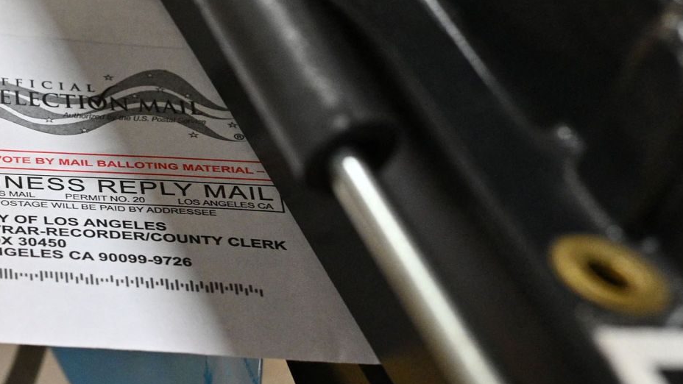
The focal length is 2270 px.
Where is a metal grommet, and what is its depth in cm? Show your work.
Location: (610, 276)
Edges: (553, 247), (668, 304)
Span in the image = sqrt((668 - 553)^2 + (304 - 247)^2) = 128 px
True span ≈ 2.2 cm
Depth = focal length * true span / span in the image = 2270 * 2.2 / 128 = 39.0 cm
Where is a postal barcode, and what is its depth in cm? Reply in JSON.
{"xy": [103, 281], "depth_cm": 51.2}
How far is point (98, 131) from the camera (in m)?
0.547
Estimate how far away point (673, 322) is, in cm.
39.2
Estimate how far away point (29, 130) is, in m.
0.541
